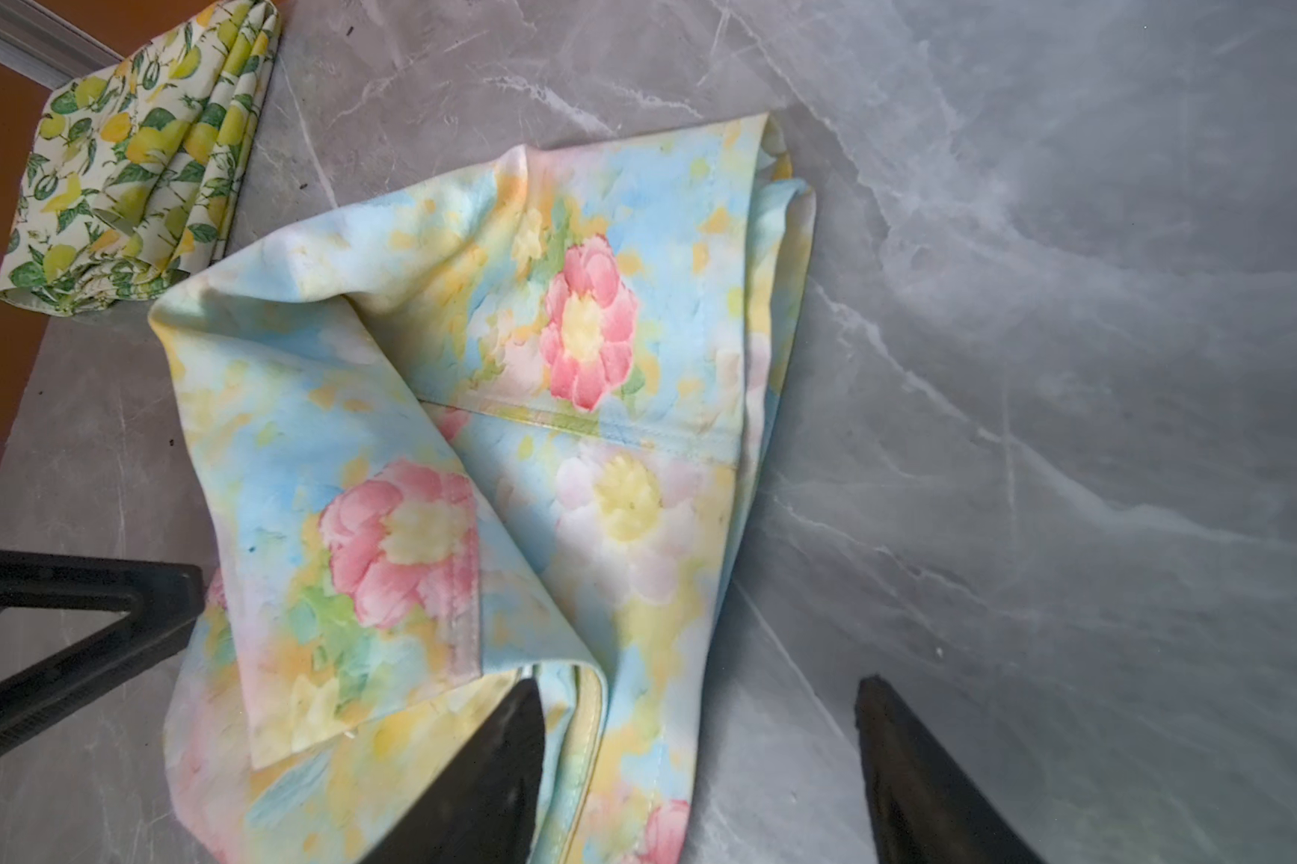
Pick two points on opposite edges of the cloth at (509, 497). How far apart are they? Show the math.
True size ≈ 15.1 cm
Opposite edges: (206, 497), (751, 497)
Size in pixels = 751 - 206 = 545 px
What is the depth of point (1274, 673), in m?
0.096
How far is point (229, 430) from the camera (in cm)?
14.5
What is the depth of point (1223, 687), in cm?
9.8
